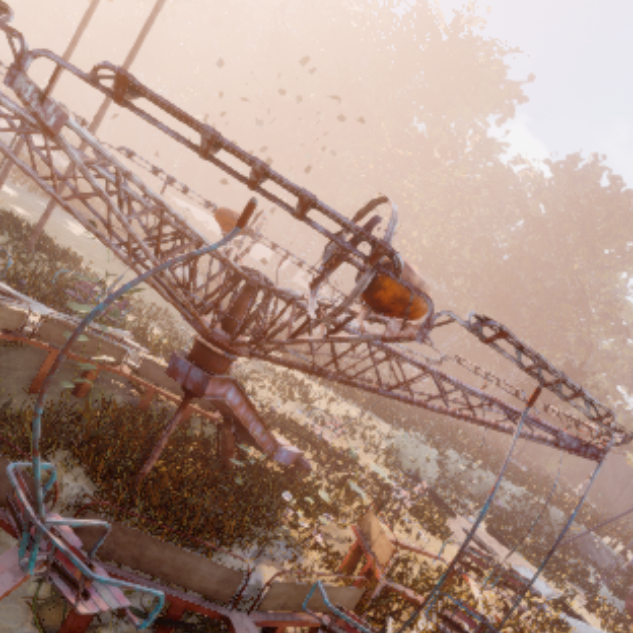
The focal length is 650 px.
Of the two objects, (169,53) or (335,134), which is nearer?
(335,134)

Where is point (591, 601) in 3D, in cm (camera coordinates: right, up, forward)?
(872, -900, 1852)

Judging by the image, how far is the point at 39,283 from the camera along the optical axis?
16.0m

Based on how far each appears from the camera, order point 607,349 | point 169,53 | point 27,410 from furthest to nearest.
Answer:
point 169,53 > point 607,349 > point 27,410

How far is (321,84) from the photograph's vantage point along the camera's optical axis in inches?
2511

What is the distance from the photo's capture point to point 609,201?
63476 millimetres

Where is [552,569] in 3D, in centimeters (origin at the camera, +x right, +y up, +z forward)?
(842, -896, 2113)

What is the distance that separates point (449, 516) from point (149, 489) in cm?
1157

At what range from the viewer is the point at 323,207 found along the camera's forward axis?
12.6ft

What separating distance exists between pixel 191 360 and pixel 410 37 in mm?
63352

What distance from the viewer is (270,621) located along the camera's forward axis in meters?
6.01

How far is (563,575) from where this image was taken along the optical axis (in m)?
19.4

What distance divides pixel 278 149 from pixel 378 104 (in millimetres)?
11874

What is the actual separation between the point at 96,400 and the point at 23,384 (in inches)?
48.5

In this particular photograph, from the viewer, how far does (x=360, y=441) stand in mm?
20765

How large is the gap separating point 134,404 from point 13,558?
301 inches

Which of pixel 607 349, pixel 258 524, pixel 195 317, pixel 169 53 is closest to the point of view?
pixel 195 317

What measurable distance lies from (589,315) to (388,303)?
58.2 metres

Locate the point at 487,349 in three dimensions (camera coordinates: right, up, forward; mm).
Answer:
(19227, -3873, 70329)

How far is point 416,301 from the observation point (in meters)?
4.75

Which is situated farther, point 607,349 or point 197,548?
point 607,349

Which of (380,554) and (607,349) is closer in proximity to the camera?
(380,554)

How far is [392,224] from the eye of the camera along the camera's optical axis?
4.40 metres
